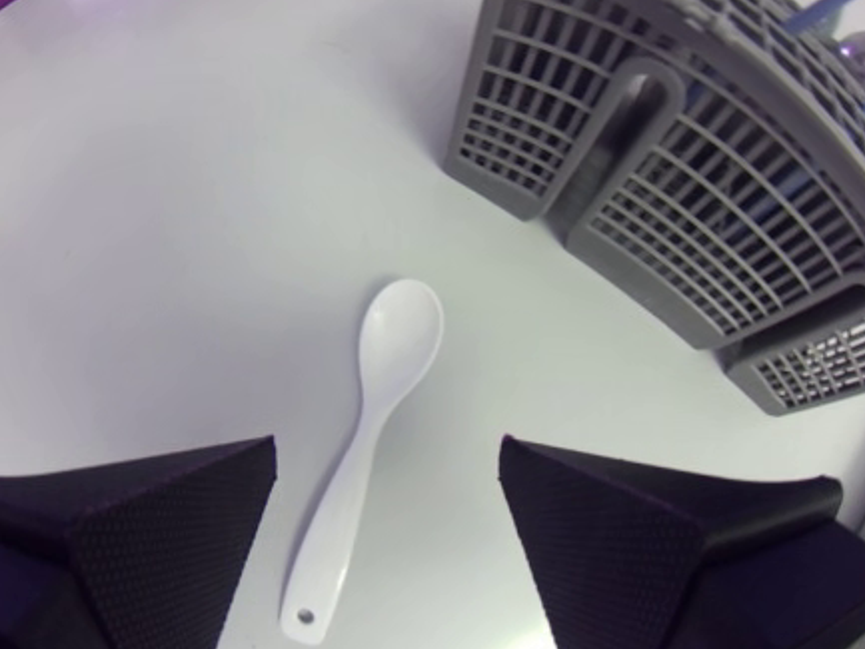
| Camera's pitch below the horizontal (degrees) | 69 |
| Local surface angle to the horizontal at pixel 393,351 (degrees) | 0 |
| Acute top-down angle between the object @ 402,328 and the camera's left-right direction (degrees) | 72 |
